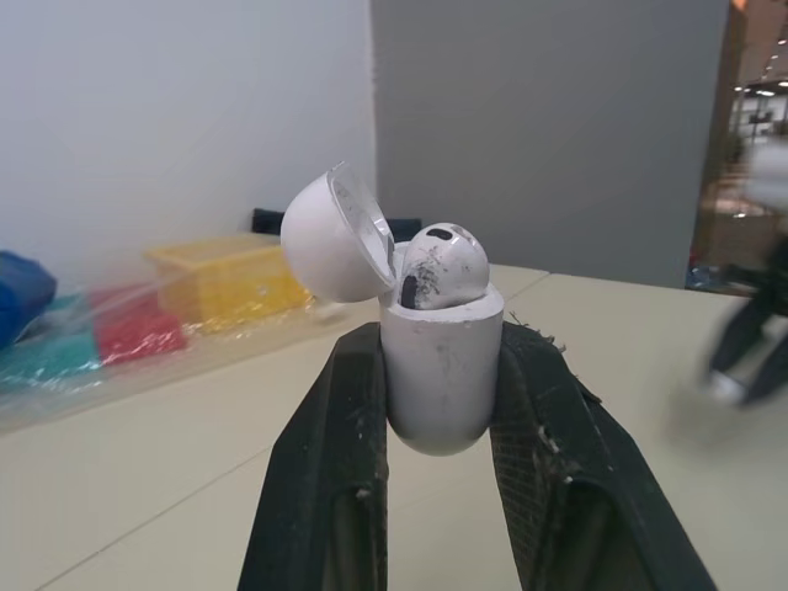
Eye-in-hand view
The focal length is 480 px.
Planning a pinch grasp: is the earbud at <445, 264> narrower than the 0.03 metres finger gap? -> Yes.
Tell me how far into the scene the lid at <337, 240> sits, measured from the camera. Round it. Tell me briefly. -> The lid at <337, 240> sits 0.07 metres from the camera.
